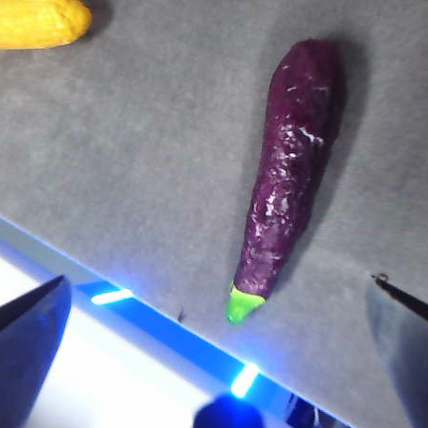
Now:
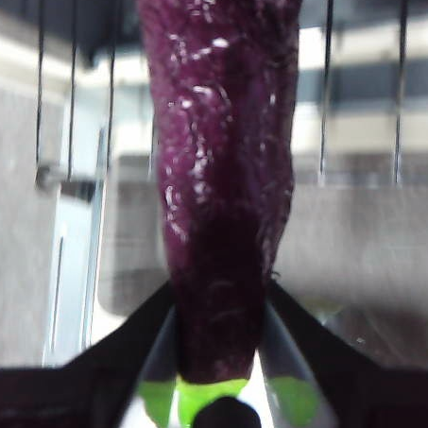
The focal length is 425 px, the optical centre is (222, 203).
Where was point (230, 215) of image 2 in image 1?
moved
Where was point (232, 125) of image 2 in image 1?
moved
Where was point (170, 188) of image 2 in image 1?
moved
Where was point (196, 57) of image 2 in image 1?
moved
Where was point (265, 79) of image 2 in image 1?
moved
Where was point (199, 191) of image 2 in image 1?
moved
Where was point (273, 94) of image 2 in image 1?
moved
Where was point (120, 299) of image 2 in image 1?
out of view
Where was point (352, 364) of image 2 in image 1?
on the gripper
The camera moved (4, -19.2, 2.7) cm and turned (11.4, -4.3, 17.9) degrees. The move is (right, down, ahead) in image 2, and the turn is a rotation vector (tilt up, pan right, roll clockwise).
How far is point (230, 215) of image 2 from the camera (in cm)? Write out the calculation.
Match in image 1: it moved, so can't triangulate
Depth by eye ≈ 9.2 cm
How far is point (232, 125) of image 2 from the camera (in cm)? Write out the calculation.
Match in image 1: it moved, so can't triangulate
Depth by eye ≈ 8.5 cm
